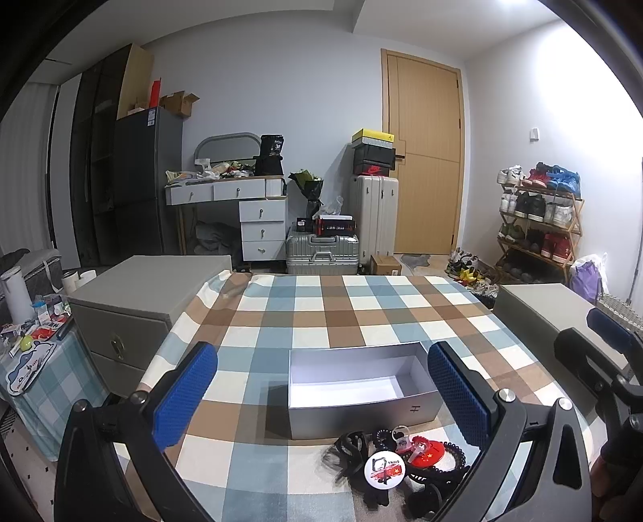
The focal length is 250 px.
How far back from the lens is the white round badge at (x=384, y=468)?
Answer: 0.18 m.
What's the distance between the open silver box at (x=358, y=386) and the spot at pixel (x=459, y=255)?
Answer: 2.18 m.
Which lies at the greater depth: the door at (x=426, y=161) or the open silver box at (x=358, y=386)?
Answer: The door.
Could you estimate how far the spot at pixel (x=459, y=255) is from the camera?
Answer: 2.08 m.
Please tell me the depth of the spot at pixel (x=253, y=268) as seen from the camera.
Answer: 1.89 m.
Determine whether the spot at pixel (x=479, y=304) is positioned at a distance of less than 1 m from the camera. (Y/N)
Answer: Y.
